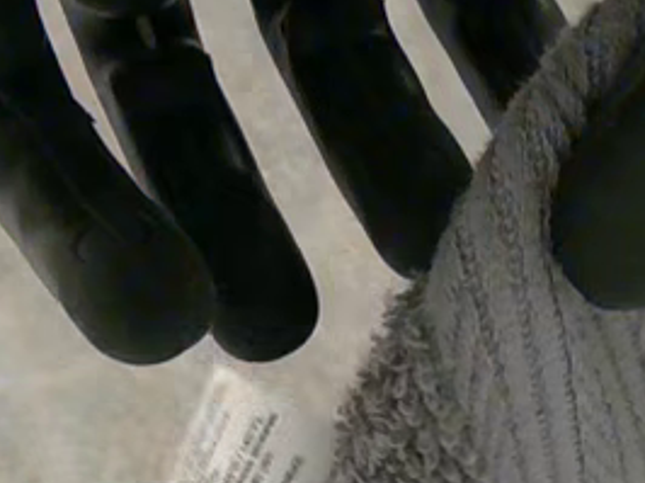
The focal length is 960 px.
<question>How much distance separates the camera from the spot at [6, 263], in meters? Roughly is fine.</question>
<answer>about 0.67 m</answer>
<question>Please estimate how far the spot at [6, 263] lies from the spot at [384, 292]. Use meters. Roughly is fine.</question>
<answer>about 0.26 m</answer>
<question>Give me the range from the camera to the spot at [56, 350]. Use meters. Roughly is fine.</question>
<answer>about 0.68 m</answer>
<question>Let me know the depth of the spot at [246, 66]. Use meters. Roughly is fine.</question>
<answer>about 0.68 m</answer>
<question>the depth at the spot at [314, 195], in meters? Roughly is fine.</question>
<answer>about 0.70 m</answer>
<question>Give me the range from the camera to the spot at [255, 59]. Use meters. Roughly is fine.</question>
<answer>about 0.68 m</answer>
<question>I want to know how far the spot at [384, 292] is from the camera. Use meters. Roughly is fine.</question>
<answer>about 0.71 m</answer>
